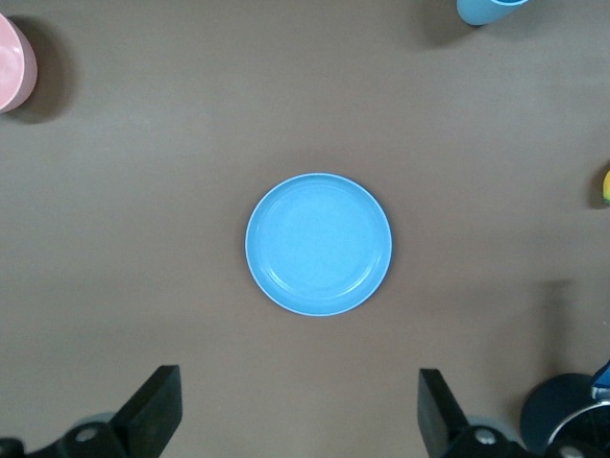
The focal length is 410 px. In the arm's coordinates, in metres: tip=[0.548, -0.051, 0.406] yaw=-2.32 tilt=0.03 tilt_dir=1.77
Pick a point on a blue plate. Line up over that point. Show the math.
Blue plate: pixel (319, 244)
Spot straight below the gripper: (325, 233)
Gap right in the image ≈ -0.008 m
Gap up in the image ≈ -0.017 m
Image right, in the arm's axes = (cos(yaw), sin(yaw)) = (cos(-2.32), sin(-2.32)) = (-0.681, -0.732)
Image up, in the arm's axes = (-sin(yaw), cos(yaw)) = (0.732, -0.681)
Move = gap right × image right + gap up × image up = -0.008 × (-0.681, -0.732) + (-0.017) × (0.732, -0.681) = (-0.007, 0.017) m
Target = tip + move = (0.548, -0.051) + (-0.007, 0.017) = (0.541, -0.034) m
Length of the move = √((-0.007)² + 0.017²) = 0.018 m
Lined up before the move (within 0.02 m)? 0.018 < 0.02, so yes
